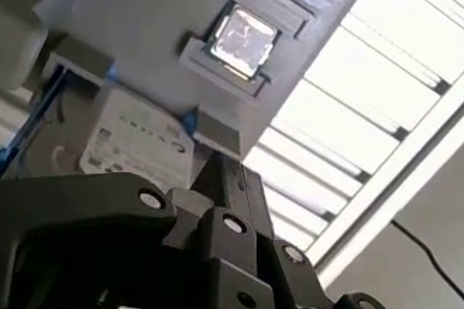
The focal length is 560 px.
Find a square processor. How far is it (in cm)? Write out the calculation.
Location: (243, 40)
Edges: (218, 27), (268, 58)
Span in pixels = √((268 − 218)² + (58 − 27)²) = 59 px
Real span ≈ 3.6 cm
Depth = focal length × real span / span in pixels = 560 × 3.6 / 59 = 34.2 cm
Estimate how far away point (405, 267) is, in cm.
143.2
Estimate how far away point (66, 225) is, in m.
0.091
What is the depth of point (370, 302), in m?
0.119
